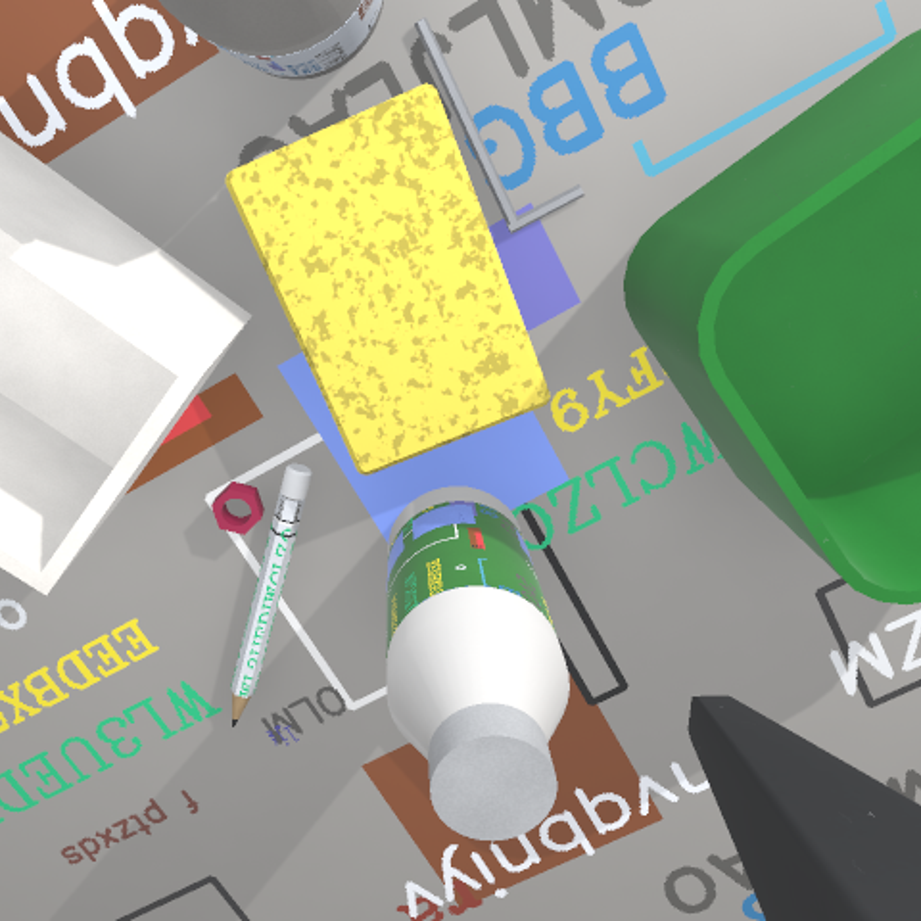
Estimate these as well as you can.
Centering the claw on the sponge means moving it 2.2 centimetres right and 1.5 centimetres up.
The left/right displacement of the hex key relative to the tool tip is 5.1 centimetres right.
The depth of the sponge is 28.2 centimetres.
To bring the tool in line with the bottle at (472, 662), nudge it right.
In the pointing direction, the distance still to close between the jaws and the bottle at (472, 662) is 12.0 centimetres.
